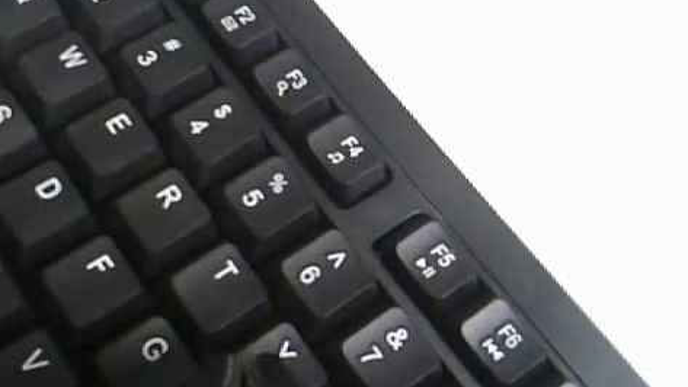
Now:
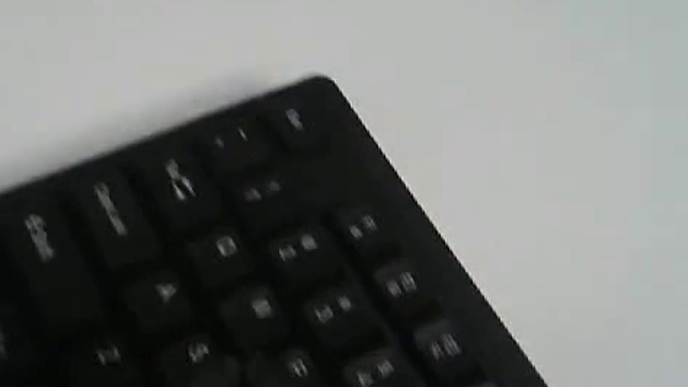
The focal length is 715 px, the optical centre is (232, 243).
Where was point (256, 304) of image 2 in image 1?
[62, 51]
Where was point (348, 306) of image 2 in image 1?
[173, 43]
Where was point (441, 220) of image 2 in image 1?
out of view
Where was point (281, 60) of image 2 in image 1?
out of view
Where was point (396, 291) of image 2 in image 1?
[229, 23]
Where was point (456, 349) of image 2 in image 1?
[299, 78]
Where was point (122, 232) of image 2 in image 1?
out of view
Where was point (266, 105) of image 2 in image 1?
out of view
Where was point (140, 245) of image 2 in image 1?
out of view
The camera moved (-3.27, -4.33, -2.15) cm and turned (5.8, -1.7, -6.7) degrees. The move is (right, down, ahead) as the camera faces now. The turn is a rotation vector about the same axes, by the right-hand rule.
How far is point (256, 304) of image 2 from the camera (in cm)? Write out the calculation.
Match in image 1: (62, 51)
Lens distortion: small
With the camera's turn undone = (62, 51) rotated by (-5.8, 1.7, 6.7) degrees = (106, 111)
Parallax in y = 111 − 304 = -193 px
Pixels from centre = 111 − 243 = -132 px
Depth = (focal length × move down − pixels from centre × move ahead) / parallax = (715 × (-4.33) − (-132) × (-2.15)) / (-193) = (-3095.95 − 283.8) / (-193) = -3379.75 / (-193) = 17.5 cm
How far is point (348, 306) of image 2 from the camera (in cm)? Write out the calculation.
Match in image 1: (173, 43)
Lens distortion: small
With the camera's turn undone = (173, 43) rotated by (-5.8, 1.7, 6.7) degrees = (214, 115)
Parallax in y = 115 − 306 = -191 px
Pixels from centre = 115 − 243 = -128 px
Depth = (focal length × move down − pixels from centre × move ahead) / parallax = (715 × (-4.33) − (-128) × (-2.15)) / (-191) = (-3095.95 − 275.2) / (-191) = -3371.15 / (-191) = 17.7 cm
